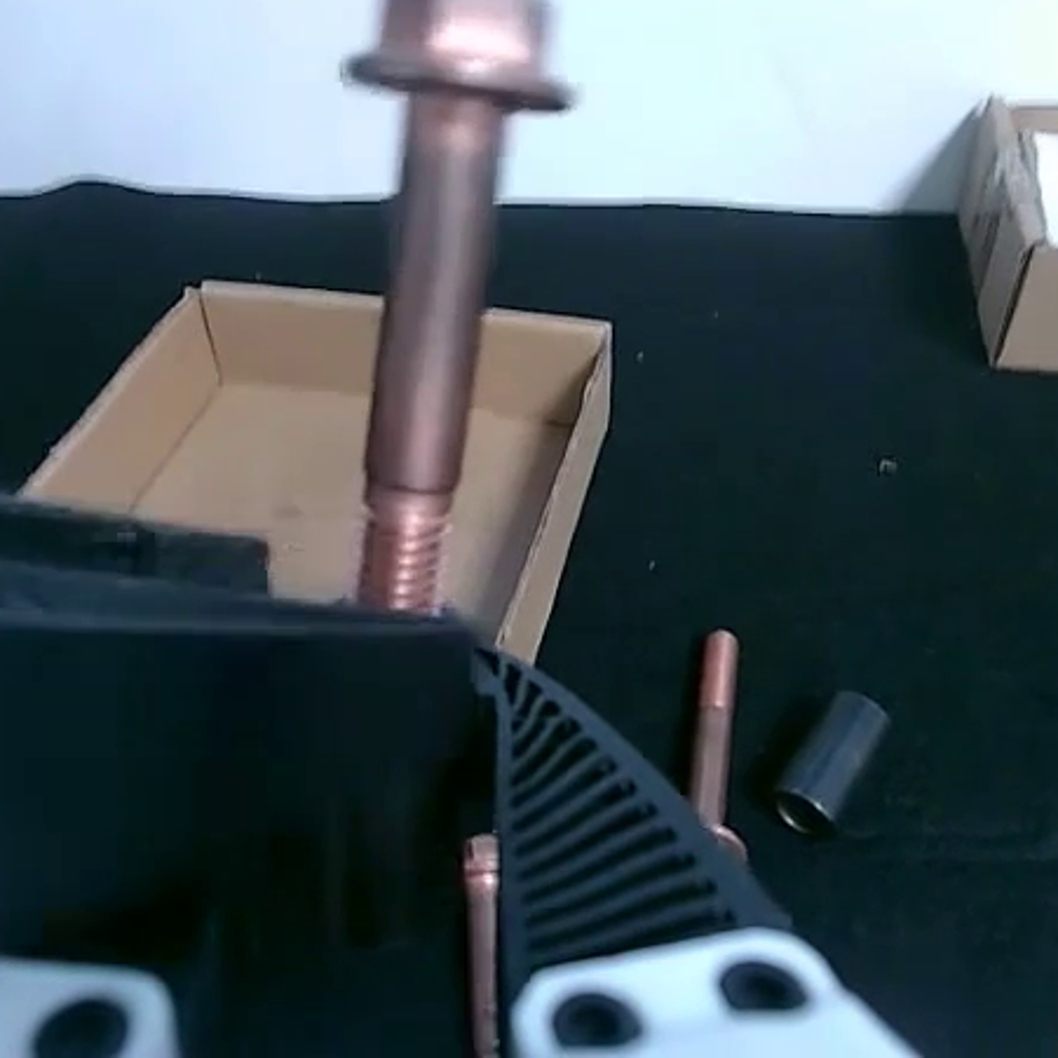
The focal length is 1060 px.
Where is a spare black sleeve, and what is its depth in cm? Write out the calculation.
Position in the image: (833, 763)
Endpoints: (792, 826), (864, 697)
Apparent span = sqrt((864 - 792)**2 + (826 - 697)**2) = 148 px
True span ~ 3.9 cm
Distance from the camera = focal length * true span / apparent span = 1060 * 3.9 / 148 = 27.9 cm
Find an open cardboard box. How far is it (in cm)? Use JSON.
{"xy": [571, 475], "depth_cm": 33.4}
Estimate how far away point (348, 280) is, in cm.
47.6
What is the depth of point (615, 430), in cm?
38.3
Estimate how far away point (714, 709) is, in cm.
28.5
